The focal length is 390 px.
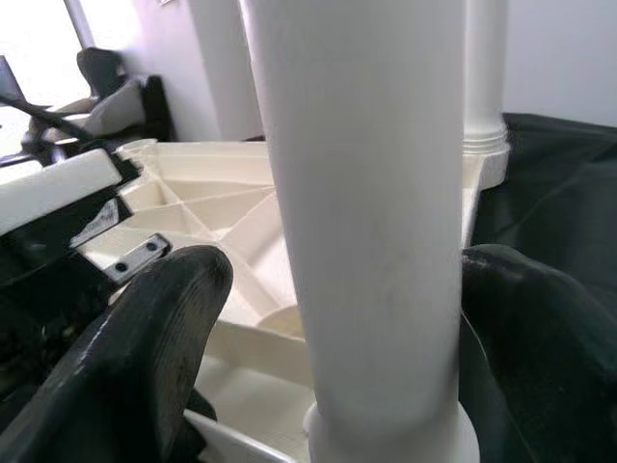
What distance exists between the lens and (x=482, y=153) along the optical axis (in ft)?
1.289

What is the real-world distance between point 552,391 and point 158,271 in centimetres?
7.1

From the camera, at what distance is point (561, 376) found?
0.205 feet

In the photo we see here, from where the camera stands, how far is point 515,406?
0.070 meters

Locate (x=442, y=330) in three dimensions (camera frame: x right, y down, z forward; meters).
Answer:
(0.023, 0.018, 0.068)

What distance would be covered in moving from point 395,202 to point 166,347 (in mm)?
42

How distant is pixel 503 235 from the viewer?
0.313 metres

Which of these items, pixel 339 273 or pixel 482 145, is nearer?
pixel 339 273

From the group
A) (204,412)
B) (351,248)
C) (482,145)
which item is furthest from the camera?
(482,145)

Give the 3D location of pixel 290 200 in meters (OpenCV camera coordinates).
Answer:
(-0.003, -0.004, 0.062)

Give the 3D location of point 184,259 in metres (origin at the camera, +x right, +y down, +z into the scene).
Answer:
(-0.025, 0.007, 0.080)

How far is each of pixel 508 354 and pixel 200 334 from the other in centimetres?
5.7

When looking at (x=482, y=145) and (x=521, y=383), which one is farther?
(x=482, y=145)

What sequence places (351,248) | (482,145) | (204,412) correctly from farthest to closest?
1. (482,145)
2. (204,412)
3. (351,248)

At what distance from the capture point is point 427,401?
0.071 metres

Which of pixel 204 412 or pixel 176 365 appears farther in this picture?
pixel 204 412

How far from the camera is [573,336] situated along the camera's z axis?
6.2cm

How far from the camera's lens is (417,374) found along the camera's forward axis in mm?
69

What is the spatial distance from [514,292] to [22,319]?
0.157 metres

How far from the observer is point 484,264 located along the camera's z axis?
8.1cm

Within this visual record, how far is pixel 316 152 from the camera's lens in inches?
2.14

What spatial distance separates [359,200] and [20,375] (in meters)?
0.157

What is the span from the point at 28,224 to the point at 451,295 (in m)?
0.123
